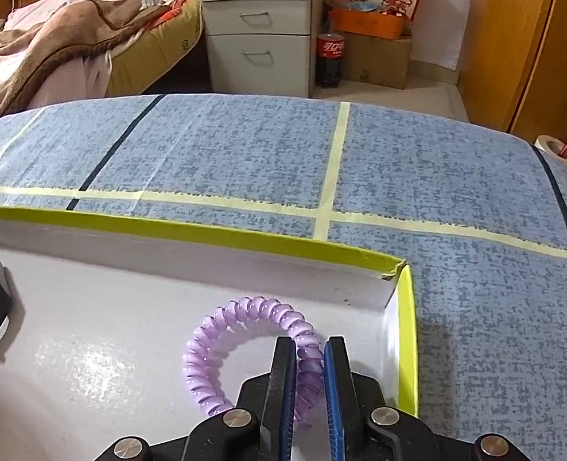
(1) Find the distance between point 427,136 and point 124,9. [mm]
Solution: 1222 mm
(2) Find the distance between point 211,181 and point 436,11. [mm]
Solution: 1575 mm
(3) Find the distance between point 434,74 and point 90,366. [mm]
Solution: 1734 mm
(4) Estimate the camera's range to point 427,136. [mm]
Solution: 224 mm
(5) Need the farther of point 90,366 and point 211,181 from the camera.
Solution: point 211,181
